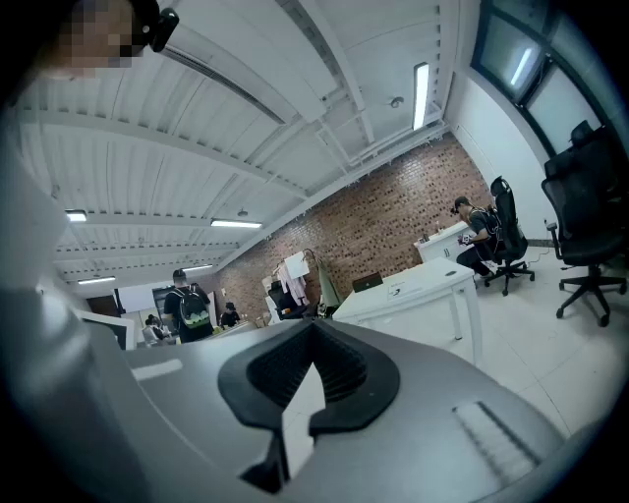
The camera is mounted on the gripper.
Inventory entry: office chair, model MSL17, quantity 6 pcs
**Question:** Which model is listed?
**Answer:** MSL17

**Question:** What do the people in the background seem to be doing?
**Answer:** Working in a shared room

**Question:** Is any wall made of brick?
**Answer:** Yes, one is.

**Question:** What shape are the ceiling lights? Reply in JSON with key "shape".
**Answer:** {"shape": "long rectangle"}

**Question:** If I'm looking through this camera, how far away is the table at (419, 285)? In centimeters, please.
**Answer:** 69 centimetres

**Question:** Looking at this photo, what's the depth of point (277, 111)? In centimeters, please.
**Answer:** 115 centimetres

